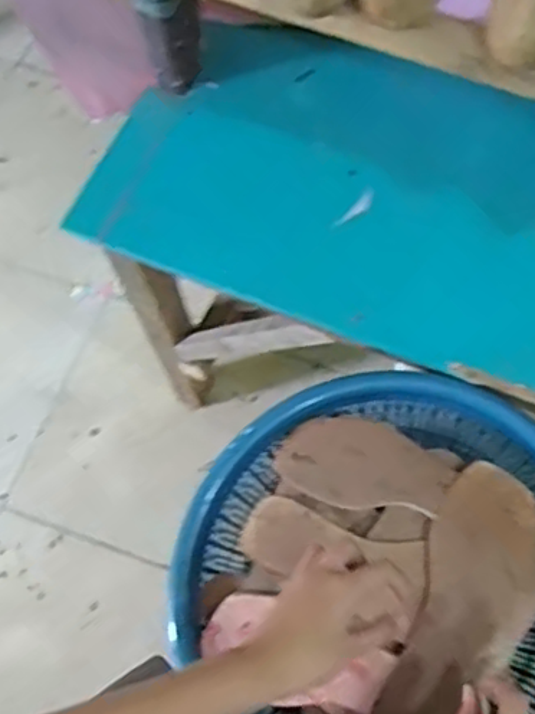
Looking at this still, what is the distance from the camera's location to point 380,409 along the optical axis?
790 mm

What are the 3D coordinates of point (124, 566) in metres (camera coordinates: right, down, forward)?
(-0.220, 0.329, 1.303)

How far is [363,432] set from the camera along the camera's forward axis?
2.421 feet

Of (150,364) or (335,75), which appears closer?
(335,75)

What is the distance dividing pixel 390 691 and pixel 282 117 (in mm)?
558

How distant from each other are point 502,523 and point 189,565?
0.275 m

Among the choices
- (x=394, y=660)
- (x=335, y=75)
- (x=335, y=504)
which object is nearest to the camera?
(x=394, y=660)

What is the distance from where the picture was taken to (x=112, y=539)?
4.343ft

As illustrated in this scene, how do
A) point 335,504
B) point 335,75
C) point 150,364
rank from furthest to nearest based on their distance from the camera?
point 150,364 → point 335,75 → point 335,504

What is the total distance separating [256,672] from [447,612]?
22.3cm

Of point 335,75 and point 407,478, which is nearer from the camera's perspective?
point 407,478

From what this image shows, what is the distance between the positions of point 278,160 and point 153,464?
67.0cm

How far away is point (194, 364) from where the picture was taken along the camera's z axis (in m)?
1.171

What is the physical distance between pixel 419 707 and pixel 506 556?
0.140 metres

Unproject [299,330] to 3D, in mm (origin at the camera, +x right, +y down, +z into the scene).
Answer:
(36, -28, 864)

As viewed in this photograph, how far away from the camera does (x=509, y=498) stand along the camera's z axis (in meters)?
0.677

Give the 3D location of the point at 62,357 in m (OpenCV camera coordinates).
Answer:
(-0.347, 0.003, 1.452)

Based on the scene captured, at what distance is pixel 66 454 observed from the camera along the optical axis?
1377 mm

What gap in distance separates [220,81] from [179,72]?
43 mm

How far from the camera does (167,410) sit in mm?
1378

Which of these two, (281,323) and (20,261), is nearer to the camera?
(281,323)

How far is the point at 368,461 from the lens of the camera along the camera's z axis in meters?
0.724

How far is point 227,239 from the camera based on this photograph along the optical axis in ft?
2.786
